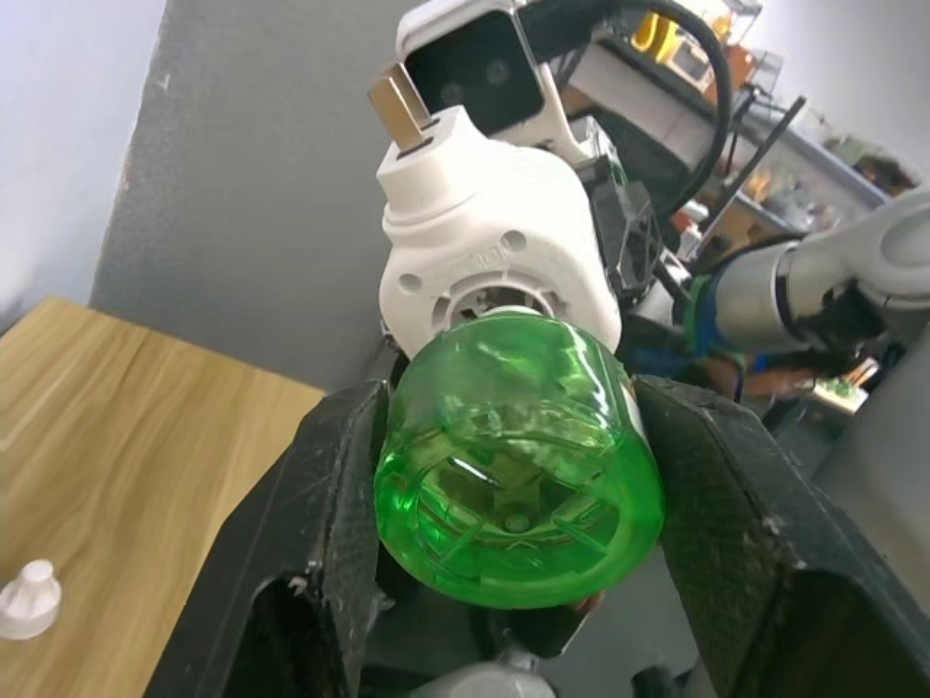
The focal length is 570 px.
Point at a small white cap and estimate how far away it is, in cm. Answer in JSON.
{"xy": [29, 599], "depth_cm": 29.4}
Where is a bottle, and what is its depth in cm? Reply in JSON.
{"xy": [516, 467], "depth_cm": 8.6}
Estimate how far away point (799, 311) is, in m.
0.297
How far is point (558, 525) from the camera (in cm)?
9.0
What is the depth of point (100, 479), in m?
0.388
